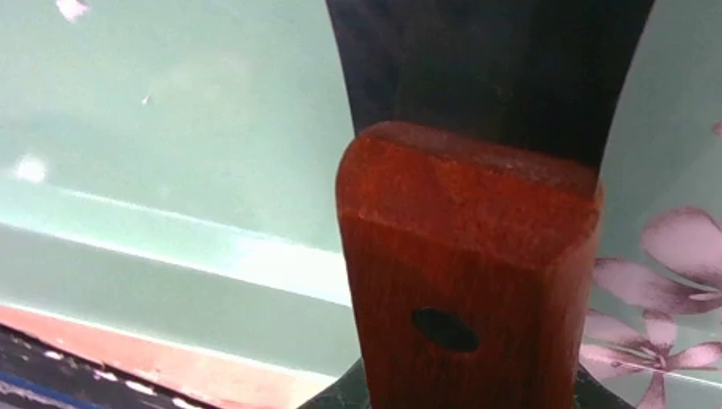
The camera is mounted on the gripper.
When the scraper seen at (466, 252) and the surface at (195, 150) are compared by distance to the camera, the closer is the scraper seen at (466, 252).
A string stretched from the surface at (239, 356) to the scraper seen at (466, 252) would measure 11 centimeters.
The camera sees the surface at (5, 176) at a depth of 16 centimeters.
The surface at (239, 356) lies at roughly 17 centimeters from the camera.
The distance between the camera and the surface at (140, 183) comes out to 14 centimeters.
